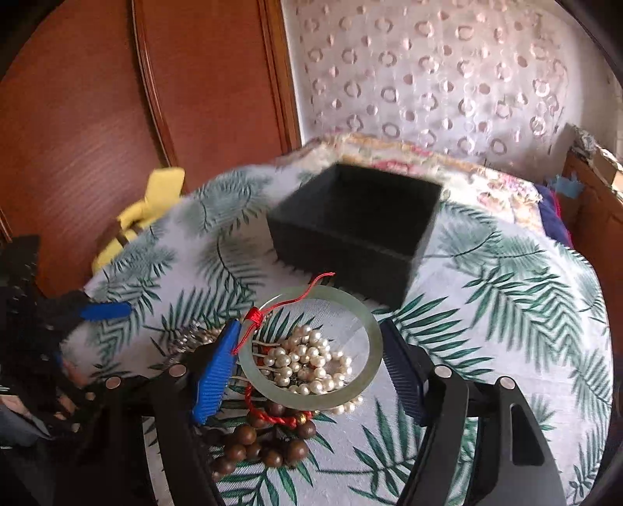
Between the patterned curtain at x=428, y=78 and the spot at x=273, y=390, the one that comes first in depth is the spot at x=273, y=390.
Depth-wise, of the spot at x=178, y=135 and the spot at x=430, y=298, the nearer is the spot at x=430, y=298.
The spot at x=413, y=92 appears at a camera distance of 139.7 cm.
